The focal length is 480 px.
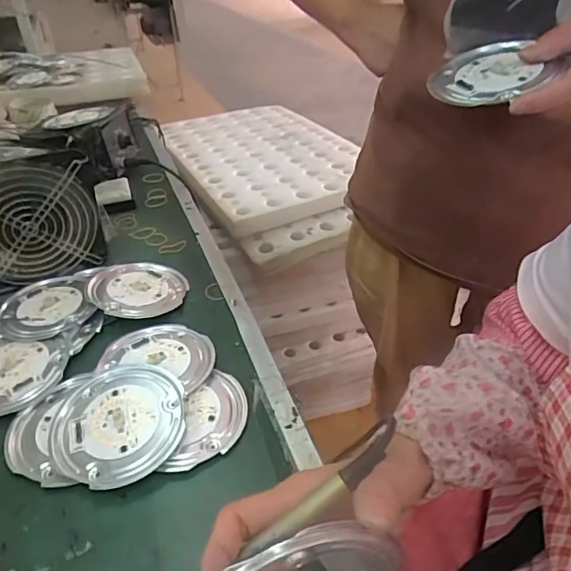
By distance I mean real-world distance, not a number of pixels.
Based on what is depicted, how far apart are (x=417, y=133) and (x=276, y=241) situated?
393mm

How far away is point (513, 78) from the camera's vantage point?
1.251 feet

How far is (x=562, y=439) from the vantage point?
0.267m

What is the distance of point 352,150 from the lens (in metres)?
1.039

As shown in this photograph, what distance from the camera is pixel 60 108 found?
3.255 feet

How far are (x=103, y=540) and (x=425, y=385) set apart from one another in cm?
24.3

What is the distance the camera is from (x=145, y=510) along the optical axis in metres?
0.342

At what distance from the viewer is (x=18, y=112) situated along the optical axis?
3.008 ft

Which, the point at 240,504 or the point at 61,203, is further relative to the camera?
the point at 61,203

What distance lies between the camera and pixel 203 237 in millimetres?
609

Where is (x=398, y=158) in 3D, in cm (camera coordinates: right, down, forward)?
(12.5, -14.2, 54.0)

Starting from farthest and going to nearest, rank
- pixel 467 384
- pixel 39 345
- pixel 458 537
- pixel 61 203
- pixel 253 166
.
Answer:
pixel 253 166 > pixel 61 203 > pixel 39 345 > pixel 458 537 > pixel 467 384

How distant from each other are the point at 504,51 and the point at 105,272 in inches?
17.60

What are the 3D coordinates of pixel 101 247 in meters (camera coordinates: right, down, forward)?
(-0.221, -0.045, 0.569)

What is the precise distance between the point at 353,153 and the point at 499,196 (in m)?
0.584

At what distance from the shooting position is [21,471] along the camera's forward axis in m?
0.364

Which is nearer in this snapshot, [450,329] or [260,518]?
[260,518]

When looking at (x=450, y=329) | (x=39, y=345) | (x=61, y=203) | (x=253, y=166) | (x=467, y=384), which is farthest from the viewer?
(x=253, y=166)

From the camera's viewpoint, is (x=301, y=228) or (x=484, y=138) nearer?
(x=484, y=138)

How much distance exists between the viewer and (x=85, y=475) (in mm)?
355

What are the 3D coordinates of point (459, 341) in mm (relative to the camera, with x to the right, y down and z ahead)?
(135, 43, 385)

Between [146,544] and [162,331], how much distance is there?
0.200m

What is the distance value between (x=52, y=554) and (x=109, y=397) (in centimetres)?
11.7
